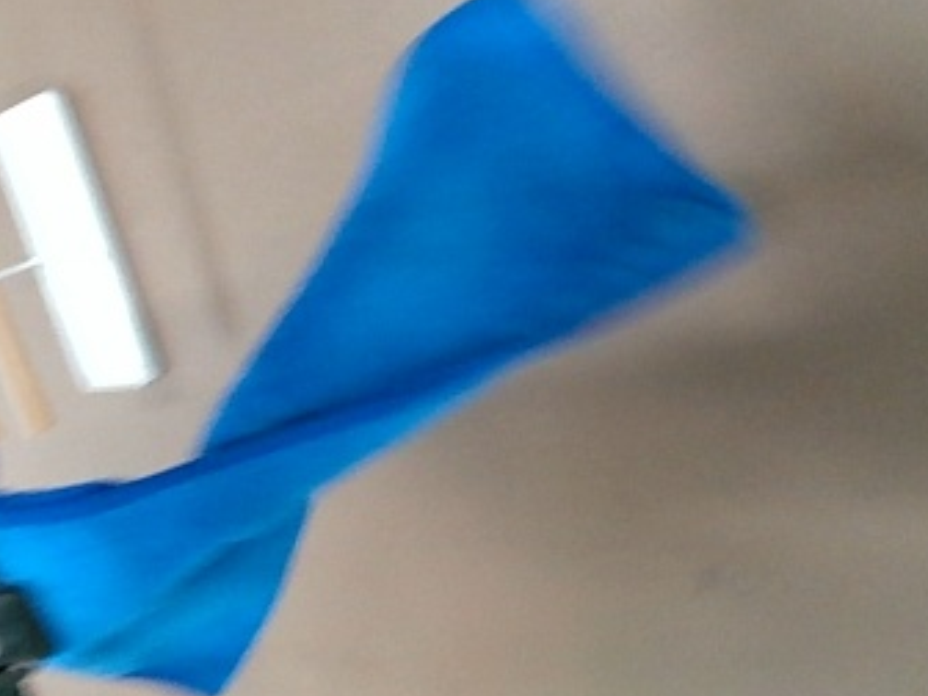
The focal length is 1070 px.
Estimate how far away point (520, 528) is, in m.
0.642
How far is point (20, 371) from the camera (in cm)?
105.4
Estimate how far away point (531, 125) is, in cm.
37.4
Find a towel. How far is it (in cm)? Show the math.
Position in the image: (385, 343)
Endpoints: (36, 610), (622, 102)
Size in pixels = √((622 - 36)² + (610 - 102)²) = 776 px
Real size ≈ 27.1 cm
Depth = focal length · real size / size in pixels = 1070 · 27.1 / 776 = 37.4 cm
